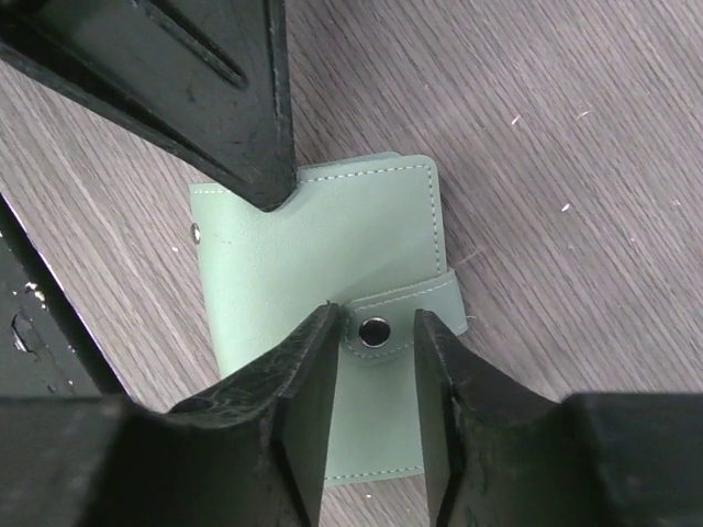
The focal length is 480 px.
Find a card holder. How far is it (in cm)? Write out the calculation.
Pixel: (348, 249)
Edges: (311, 166), (363, 480)
Size in pixels = sqrt((363 - 311)^2 + (480 - 166)^2) = 318 px
Actual size ≈ 10.4 cm
Distance = focal length * actual size / size in pixels = 480 * 10.4 / 318 = 15.7 cm
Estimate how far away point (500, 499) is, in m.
0.050
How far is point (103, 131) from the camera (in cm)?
17.6
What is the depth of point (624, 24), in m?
0.159
